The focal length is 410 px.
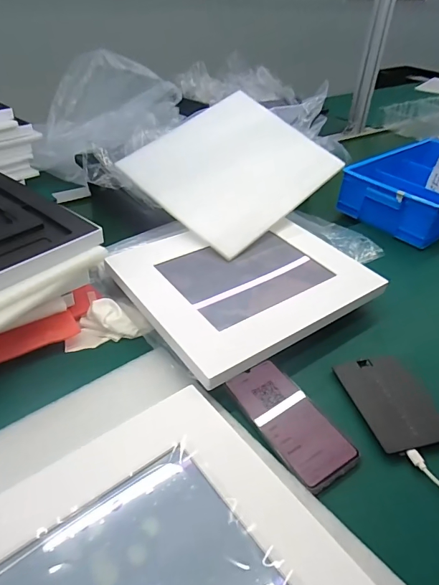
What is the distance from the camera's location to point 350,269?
570 millimetres

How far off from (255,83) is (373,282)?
819mm

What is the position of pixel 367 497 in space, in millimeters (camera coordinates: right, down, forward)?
(135, 187, 371)

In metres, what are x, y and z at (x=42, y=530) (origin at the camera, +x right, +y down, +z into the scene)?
(-0.140, 0.189, 0.323)

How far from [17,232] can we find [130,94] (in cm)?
57.7

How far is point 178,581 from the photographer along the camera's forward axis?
11.52 inches

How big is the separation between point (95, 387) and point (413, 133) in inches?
47.24

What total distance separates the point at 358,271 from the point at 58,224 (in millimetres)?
400

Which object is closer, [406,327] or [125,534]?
[125,534]

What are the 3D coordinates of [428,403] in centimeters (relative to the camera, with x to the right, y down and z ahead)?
(23.1, 12.3, 44.9)

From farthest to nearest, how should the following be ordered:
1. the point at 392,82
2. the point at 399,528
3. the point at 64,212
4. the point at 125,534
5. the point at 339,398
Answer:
the point at 392,82 > the point at 64,212 > the point at 339,398 > the point at 399,528 > the point at 125,534

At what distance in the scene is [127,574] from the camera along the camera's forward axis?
0.294 meters

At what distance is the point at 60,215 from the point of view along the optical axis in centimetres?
51.2

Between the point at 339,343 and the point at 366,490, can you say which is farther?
the point at 339,343

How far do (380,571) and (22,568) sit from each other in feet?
0.894

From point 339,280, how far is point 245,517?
327mm

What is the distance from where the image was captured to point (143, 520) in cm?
32.2

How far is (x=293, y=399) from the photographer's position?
1.452 feet

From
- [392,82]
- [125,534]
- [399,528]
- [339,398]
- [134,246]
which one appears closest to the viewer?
[125,534]

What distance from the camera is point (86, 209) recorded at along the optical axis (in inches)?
33.72

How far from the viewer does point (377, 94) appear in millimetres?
1732

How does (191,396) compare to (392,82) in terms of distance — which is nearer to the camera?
(191,396)

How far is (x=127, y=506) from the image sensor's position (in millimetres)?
333
